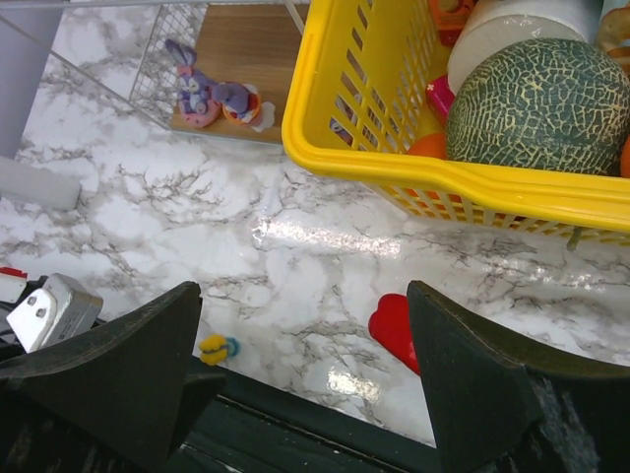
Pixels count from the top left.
**The point at (391, 74) or the point at (552, 70): which one is nearer the camera?
[A] the point at (552, 70)
[B] the point at (391, 74)**
[A] the point at (552, 70)

**how far is it the point at (552, 70) to the point at (197, 275)
[A] 0.424 m
[B] 0.759 m**
[A] 0.424 m

**Would you say the point at (364, 88) lies more than 0.7 m from where the camera is?
[A] No
[B] Yes**
[A] No

**Which is closer to where the photo was taken from, the point at (319, 237) or the point at (37, 235)?
[A] the point at (319, 237)
[B] the point at (37, 235)**
[A] the point at (319, 237)

**quick check: the point at (401, 144) or the point at (197, 275) closer to cam?
[A] the point at (401, 144)
[B] the point at (197, 275)**
[A] the point at (401, 144)

